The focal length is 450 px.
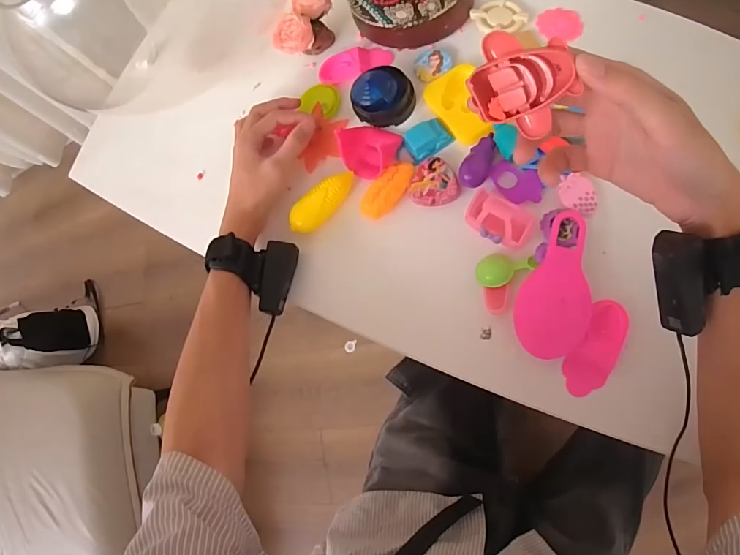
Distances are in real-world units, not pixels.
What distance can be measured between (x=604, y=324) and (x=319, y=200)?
0.288 m

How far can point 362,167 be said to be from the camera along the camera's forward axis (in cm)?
44.9

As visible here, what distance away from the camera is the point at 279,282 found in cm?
43.7

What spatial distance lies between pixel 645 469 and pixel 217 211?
1.936 ft

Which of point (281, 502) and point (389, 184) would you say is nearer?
point (389, 184)

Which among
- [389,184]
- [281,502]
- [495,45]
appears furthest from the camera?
[281,502]

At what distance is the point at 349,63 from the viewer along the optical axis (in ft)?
1.553

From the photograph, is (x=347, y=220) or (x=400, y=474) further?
(x=400, y=474)

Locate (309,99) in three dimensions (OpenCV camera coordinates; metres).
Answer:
(-0.072, -0.200, 0.480)

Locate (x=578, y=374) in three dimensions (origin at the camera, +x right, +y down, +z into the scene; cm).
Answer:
(17.8, 8.7, 35.4)

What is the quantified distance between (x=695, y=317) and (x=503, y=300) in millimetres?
175

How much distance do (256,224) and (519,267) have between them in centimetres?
25.8

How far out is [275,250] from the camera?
1.429ft

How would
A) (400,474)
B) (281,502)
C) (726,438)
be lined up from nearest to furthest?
(726,438), (400,474), (281,502)

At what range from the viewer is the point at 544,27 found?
16.49 inches

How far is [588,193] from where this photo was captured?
37.7 centimetres

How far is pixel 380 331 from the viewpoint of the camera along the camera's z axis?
1.342 feet

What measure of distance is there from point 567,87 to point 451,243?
21.7 cm

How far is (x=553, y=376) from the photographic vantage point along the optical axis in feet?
1.208

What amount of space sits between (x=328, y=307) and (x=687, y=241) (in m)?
0.313

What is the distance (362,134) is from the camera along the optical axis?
1.505 ft

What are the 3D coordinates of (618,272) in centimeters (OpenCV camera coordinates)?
(22.2, -0.2, 36.2)

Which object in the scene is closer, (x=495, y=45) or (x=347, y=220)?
(x=495, y=45)
